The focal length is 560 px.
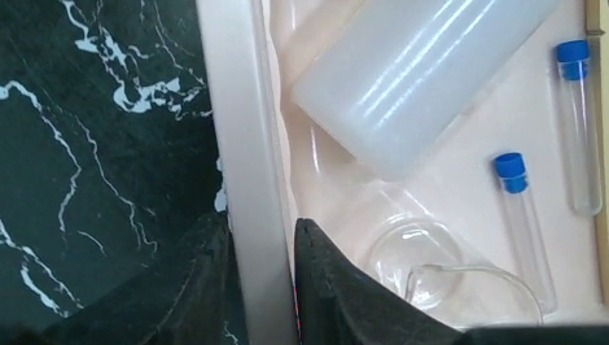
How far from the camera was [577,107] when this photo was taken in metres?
0.266

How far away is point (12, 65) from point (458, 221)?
0.221m

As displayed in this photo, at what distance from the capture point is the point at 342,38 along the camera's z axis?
20.9cm

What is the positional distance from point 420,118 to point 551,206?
0.107m

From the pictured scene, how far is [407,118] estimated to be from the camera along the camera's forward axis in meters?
0.211

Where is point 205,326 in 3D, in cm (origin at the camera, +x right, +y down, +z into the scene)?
(-1.9, 2.9, 10.5)

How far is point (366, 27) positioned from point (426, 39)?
0.022 meters

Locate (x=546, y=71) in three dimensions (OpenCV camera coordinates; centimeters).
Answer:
(11.1, -4.6, 26.3)

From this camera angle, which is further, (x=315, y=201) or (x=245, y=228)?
(x=315, y=201)

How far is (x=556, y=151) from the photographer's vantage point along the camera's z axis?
272mm

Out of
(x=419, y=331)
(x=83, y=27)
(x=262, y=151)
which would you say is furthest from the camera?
(x=83, y=27)

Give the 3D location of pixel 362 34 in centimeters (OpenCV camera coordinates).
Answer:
(2.1, -5.1, 20.7)

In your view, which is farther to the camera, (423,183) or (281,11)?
(423,183)

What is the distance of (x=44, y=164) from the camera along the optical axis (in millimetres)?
256

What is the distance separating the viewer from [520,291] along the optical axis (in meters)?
0.277

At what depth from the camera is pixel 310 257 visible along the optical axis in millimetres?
113

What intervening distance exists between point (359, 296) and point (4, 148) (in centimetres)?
22.3

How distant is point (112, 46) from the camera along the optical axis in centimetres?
24.9

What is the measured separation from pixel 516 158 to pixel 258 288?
0.591 ft

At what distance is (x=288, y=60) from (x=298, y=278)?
0.353 feet

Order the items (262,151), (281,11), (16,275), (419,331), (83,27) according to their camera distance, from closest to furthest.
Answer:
1. (419,331)
2. (262,151)
3. (281,11)
4. (83,27)
5. (16,275)

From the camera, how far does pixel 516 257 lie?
28.0 centimetres

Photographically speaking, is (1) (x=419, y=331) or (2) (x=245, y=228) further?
(2) (x=245, y=228)
